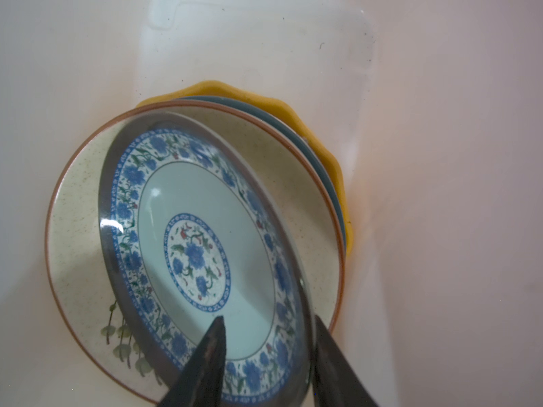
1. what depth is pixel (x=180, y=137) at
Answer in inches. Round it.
Estimated at 5 inches.
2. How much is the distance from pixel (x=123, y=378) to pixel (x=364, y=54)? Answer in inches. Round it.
Around 11 inches.
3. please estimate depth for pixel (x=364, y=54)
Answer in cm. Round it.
17 centimeters, roughly.
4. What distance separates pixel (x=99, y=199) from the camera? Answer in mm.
I'd estimate 141 millimeters.
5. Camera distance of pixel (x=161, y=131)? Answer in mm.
Around 117 millimeters.
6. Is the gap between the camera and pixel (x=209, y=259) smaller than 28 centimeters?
Yes.
